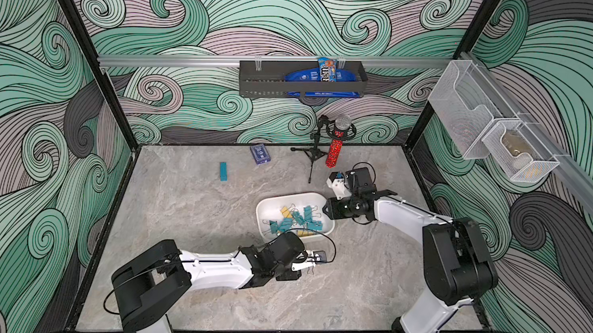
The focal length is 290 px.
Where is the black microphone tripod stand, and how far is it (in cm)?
(325, 127), 98.0 cm
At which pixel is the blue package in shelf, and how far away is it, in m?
(307, 74), 0.947 m
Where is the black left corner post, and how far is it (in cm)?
(96, 58), 95.0 cm
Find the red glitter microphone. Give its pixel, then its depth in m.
(342, 124), 0.922 m
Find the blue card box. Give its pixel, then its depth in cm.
(260, 155), 118.3 cm
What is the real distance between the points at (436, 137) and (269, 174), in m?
0.650
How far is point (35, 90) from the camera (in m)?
0.729
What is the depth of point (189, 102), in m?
1.125
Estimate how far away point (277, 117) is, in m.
1.186
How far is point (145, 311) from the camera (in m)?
0.436
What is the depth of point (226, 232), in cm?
97.6
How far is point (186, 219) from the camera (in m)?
1.009
